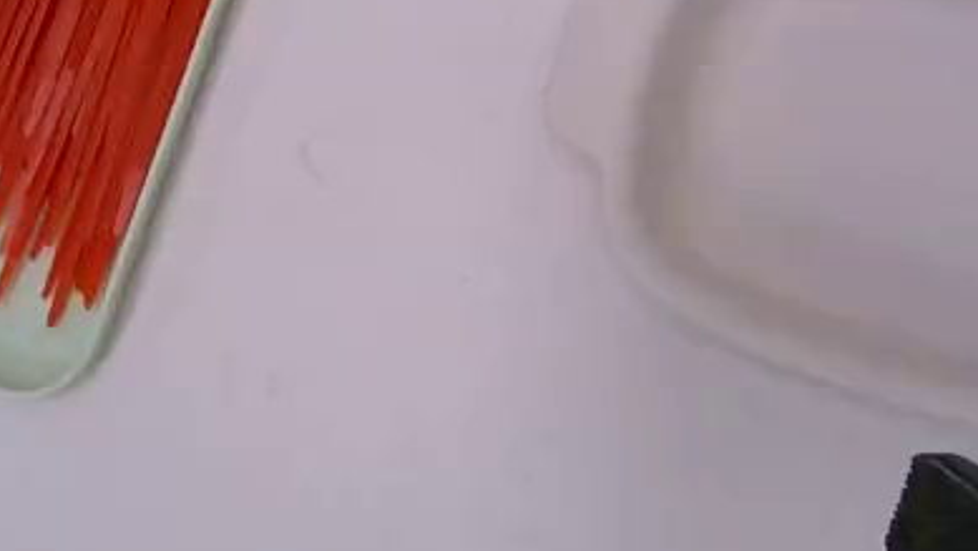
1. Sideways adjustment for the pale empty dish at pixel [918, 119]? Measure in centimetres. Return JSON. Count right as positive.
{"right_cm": 16.1}
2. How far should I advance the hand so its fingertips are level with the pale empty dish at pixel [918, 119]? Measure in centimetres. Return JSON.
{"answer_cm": 22.4}
